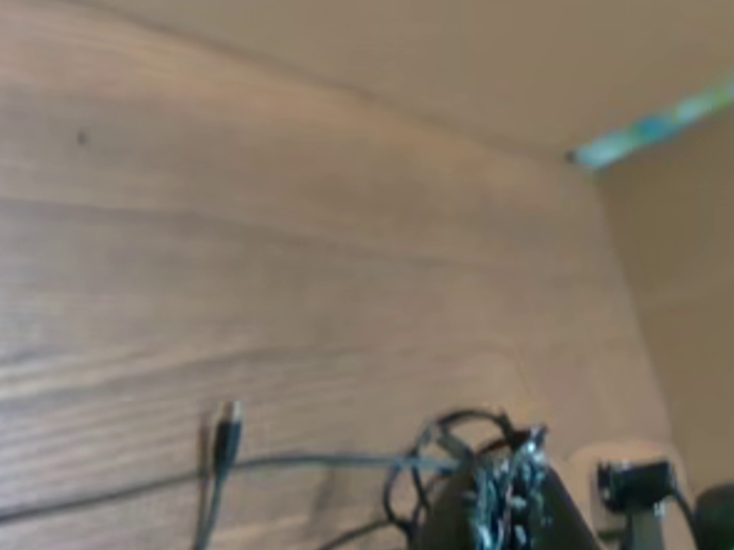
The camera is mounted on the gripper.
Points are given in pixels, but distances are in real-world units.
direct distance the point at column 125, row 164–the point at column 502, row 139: 19.6 inches
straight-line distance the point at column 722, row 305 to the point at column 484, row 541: 38.4 inches
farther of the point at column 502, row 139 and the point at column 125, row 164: the point at column 502, row 139
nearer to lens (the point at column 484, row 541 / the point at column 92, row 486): the point at column 484, row 541
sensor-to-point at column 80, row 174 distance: 21.8 inches
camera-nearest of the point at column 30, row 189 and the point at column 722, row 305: the point at column 30, row 189
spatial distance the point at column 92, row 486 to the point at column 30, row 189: 7.1 inches
